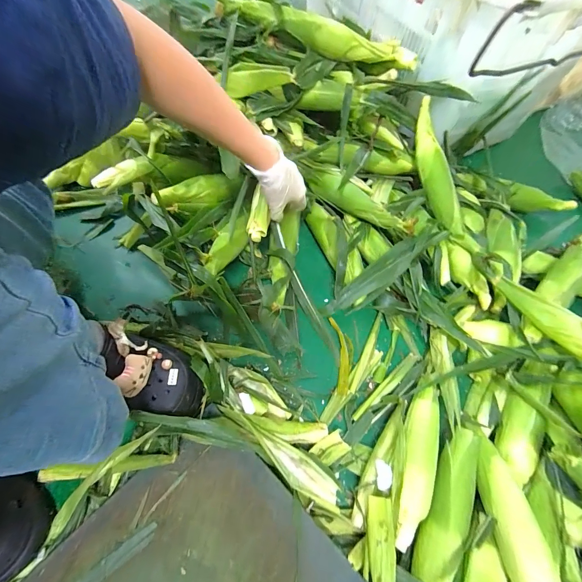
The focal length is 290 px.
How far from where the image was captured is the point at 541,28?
19.73 inches

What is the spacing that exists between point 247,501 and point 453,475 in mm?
293

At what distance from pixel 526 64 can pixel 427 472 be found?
731 mm

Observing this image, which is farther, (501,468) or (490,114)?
(490,114)

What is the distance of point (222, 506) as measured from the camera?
1.308 ft

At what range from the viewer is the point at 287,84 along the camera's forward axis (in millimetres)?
569

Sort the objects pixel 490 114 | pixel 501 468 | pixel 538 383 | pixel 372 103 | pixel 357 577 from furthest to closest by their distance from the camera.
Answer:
pixel 490 114 → pixel 372 103 → pixel 538 383 → pixel 501 468 → pixel 357 577

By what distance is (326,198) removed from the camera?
25.42 inches

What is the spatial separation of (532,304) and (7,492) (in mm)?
819

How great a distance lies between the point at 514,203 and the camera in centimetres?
68.0

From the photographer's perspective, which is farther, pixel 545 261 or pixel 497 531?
pixel 545 261

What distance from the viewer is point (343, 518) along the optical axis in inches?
16.41

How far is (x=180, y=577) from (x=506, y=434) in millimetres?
500

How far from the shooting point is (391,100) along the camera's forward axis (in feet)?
1.903

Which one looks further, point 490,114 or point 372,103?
point 490,114

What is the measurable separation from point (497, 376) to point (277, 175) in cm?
52.9

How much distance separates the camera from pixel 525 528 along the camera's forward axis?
14.73 inches

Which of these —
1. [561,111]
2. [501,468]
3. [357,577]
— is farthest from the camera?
[561,111]

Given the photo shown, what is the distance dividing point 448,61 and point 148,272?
716mm

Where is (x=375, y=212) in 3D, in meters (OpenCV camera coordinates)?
(0.166, -0.154, 0.576)

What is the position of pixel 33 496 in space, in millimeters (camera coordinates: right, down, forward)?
(-343, 274, 391)

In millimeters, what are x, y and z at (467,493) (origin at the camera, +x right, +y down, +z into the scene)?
(245, 280, 405)

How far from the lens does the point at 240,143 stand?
15.26 inches
